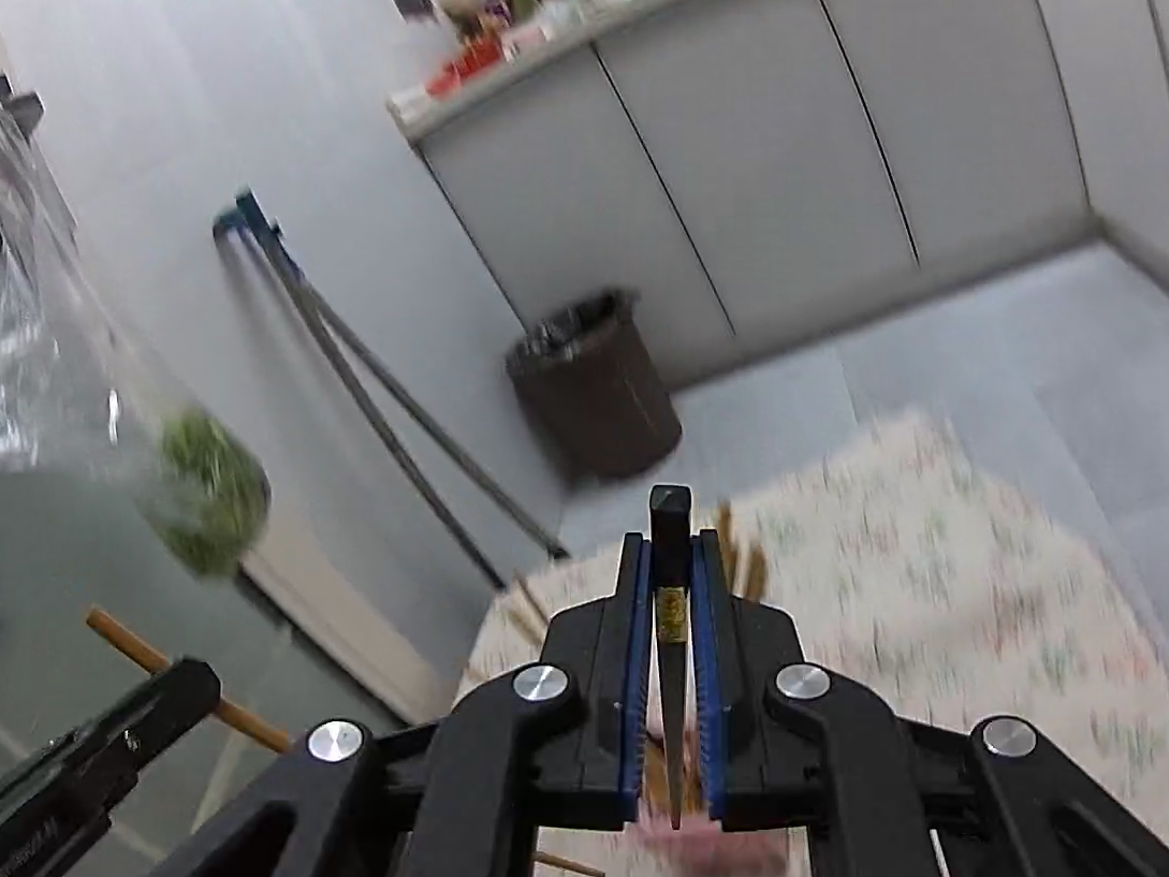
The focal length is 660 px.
Toward the floral cloth at (918, 576) in the image: is the dark bin at (584, 374) moved up or down? Down
Does the dark bin at (584, 374) come in wider than 400 mm? Write 1 for yes and 0 for no. 0
To get to the dark bin at (584, 374) in this view, which way must the floral cloth at (918, 576) slide, left or right? Left
With respect to the camera, is the floral cloth at (918, 576) moved farther or closer when it's brought to the dark bin at (584, 374)? Farther
